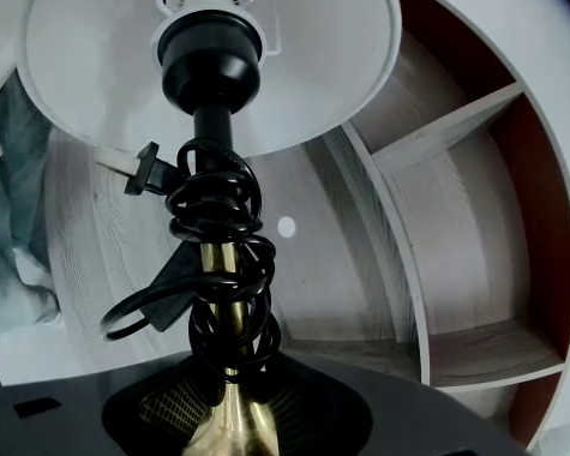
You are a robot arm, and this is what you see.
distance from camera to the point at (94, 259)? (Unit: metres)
Approx. 0.212m.

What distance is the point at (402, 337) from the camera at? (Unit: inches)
Approx. 12.3in.

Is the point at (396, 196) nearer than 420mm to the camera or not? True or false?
True.

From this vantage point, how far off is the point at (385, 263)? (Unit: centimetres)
Approx. 33.6cm.

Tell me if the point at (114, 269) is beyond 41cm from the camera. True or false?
False.

